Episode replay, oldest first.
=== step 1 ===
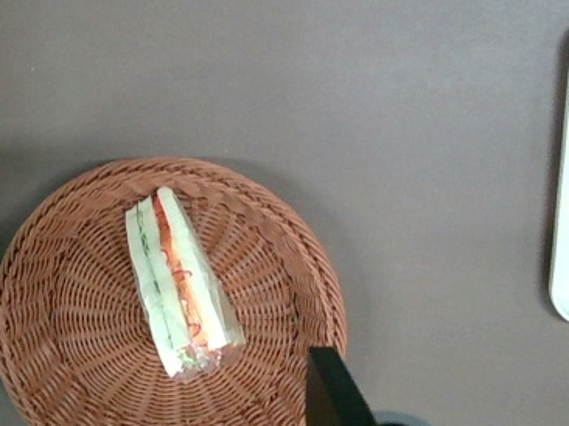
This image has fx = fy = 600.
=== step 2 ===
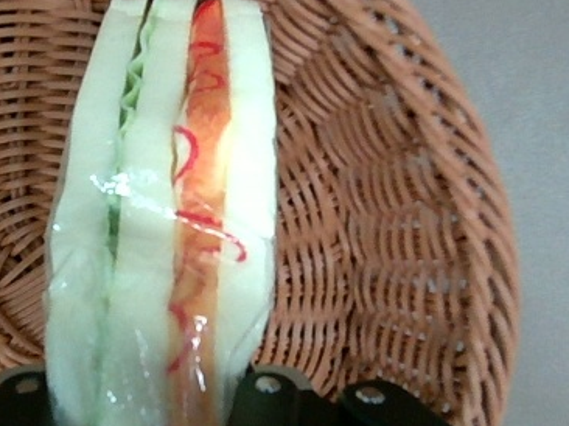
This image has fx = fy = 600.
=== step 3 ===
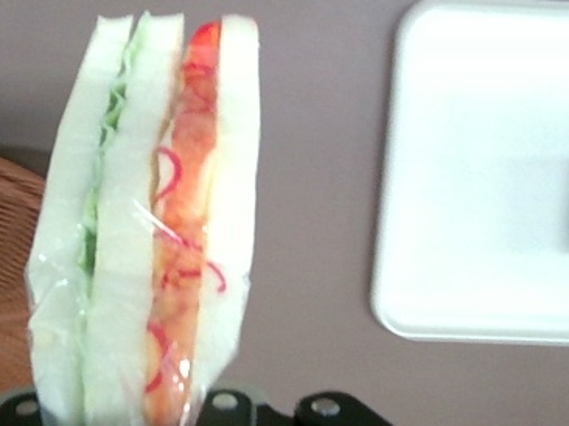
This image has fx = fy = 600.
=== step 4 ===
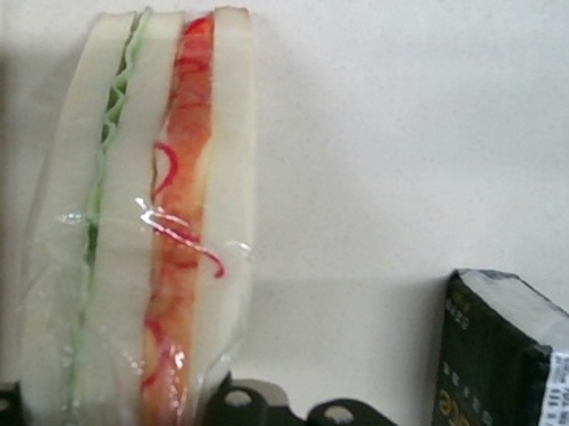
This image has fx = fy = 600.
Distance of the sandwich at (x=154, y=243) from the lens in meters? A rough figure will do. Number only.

0.13

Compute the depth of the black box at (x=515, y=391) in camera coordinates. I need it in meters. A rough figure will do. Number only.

0.18

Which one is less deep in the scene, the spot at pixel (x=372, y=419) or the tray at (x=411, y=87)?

spot at pixel (x=372, y=419)

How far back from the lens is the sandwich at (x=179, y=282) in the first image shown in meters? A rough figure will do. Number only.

0.44

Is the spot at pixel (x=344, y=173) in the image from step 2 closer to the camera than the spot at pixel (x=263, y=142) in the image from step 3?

Yes

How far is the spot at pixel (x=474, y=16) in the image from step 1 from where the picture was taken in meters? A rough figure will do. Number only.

0.50

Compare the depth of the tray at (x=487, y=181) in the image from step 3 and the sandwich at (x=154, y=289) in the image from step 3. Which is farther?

tray

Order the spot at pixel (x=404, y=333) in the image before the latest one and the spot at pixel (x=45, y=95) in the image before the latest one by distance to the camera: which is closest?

spot at pixel (x=45, y=95) in the image before the latest one

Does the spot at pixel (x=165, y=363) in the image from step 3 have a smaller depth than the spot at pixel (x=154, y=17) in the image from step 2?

Yes

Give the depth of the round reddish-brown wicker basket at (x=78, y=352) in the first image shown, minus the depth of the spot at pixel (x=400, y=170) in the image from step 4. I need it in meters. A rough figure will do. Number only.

0.32

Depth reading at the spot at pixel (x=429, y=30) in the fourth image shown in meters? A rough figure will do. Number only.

0.20

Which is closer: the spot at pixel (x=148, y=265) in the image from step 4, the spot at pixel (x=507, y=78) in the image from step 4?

spot at pixel (x=148, y=265) in the image from step 4

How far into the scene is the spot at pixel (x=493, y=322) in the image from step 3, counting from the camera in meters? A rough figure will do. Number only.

0.52

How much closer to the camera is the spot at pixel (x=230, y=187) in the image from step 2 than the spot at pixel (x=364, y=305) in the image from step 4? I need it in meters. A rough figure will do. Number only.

0.09

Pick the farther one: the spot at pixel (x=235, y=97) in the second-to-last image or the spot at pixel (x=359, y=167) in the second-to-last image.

spot at pixel (x=359, y=167) in the second-to-last image

